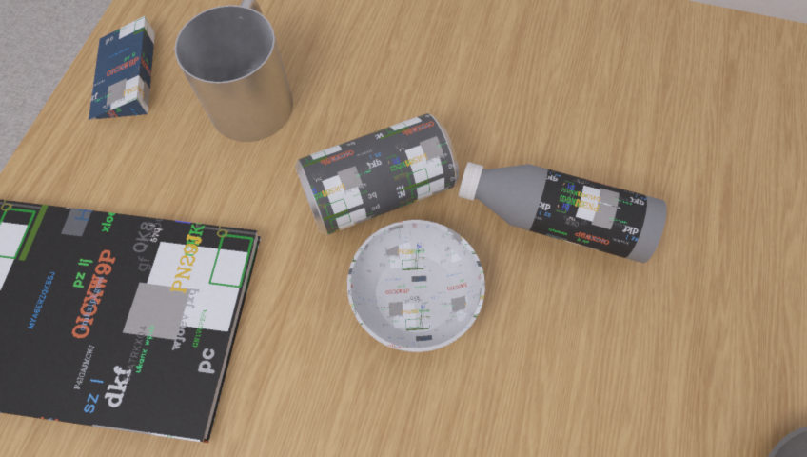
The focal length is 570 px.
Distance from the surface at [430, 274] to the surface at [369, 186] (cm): 8.9
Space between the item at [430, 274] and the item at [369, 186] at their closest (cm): 1.4
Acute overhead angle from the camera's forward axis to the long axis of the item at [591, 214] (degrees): 71
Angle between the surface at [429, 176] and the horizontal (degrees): 59
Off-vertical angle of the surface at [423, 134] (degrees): 89
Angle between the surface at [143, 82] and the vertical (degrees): 1
